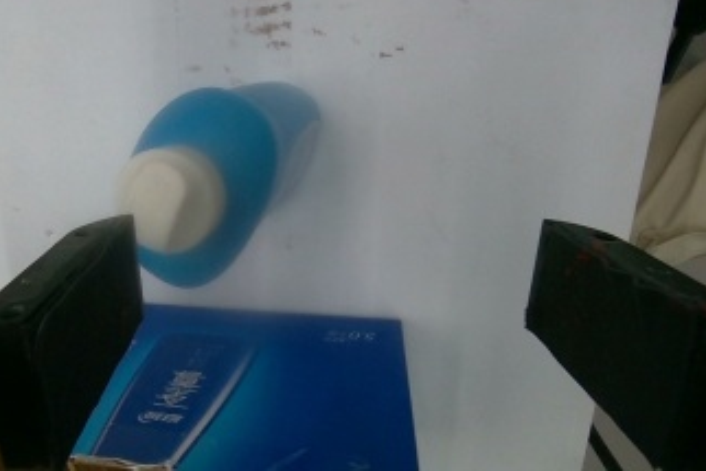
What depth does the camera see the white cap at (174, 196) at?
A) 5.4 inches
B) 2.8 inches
A

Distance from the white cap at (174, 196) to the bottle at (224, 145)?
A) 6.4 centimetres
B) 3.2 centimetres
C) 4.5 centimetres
B

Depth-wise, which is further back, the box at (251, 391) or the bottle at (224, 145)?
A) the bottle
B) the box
B

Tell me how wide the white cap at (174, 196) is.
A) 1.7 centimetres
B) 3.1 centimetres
B

